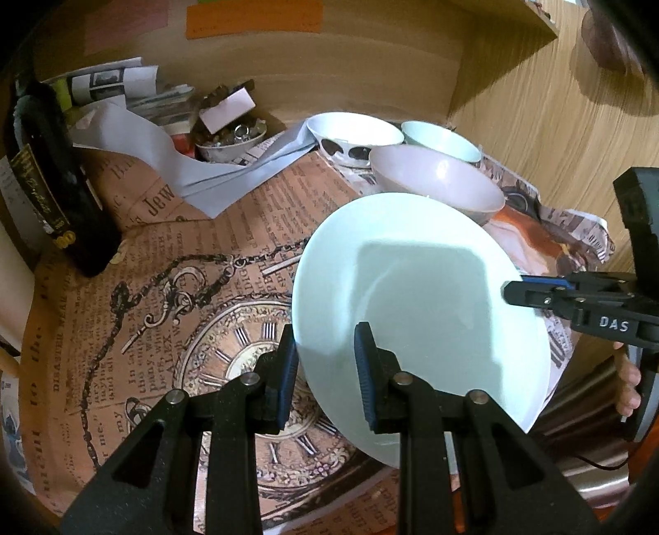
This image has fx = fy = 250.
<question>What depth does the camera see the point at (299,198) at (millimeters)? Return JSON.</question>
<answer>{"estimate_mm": 276}</answer>
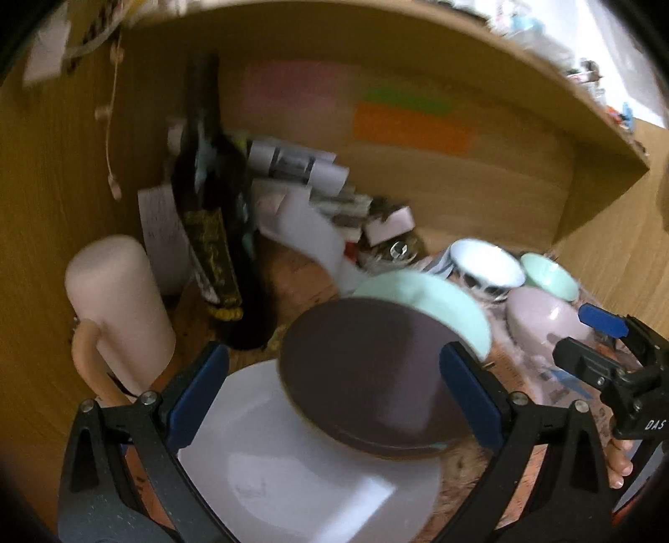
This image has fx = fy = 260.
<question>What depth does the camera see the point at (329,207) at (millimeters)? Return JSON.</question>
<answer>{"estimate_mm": 297}</answer>
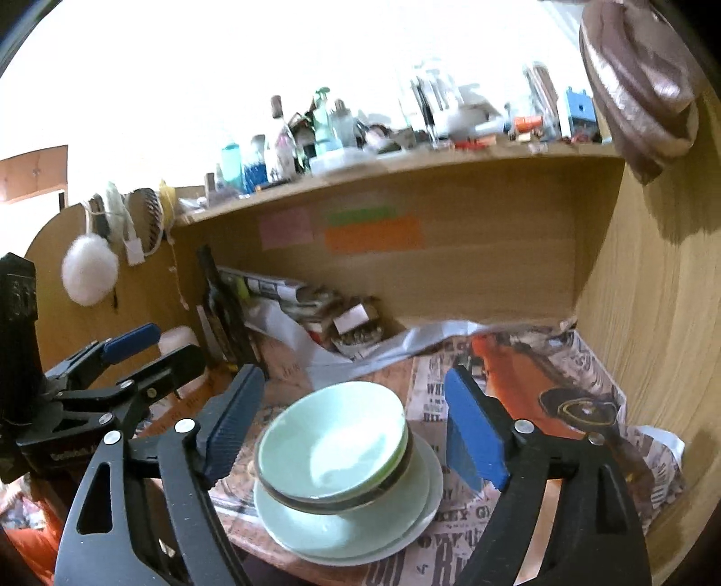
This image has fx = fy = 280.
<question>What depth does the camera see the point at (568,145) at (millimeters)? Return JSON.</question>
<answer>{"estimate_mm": 204}</answer>
